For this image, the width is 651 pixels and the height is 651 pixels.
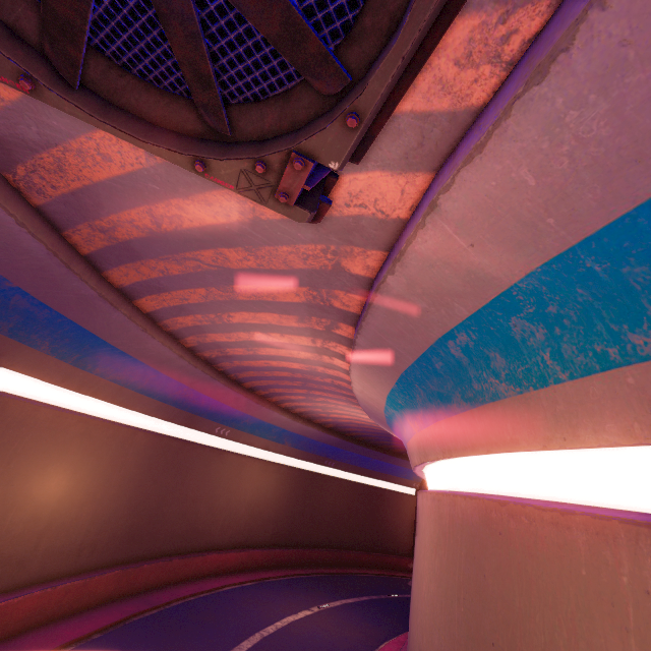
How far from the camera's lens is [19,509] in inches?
470

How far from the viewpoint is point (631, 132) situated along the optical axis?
287 centimetres

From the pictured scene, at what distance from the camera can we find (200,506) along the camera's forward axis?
2178cm

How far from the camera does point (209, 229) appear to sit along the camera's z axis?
25.3ft

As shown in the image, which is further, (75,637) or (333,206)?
(75,637)

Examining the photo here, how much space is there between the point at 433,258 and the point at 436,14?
301 centimetres

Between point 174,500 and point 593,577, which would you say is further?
point 174,500

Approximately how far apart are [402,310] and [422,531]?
8.36m

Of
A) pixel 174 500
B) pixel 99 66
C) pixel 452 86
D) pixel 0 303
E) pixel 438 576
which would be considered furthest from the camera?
pixel 174 500

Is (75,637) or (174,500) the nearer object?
(75,637)

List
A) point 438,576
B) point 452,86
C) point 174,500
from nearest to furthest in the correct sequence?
1. point 452,86
2. point 438,576
3. point 174,500

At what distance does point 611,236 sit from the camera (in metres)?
3.48

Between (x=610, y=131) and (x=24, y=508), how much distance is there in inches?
733

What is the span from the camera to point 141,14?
358cm

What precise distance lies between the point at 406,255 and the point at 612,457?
13.6 ft

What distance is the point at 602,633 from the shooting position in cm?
396

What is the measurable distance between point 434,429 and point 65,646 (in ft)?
51.6

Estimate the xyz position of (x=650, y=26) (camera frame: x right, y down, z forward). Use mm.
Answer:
(2412, -2216, 2416)

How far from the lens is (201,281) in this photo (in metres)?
10.1

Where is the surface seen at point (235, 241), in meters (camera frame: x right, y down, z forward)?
(-2.19, -2.04, 7.91)

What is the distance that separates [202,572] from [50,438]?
48.0 ft

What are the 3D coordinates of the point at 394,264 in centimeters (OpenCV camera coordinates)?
(123, -108, 581)

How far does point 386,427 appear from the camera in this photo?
18.0 m
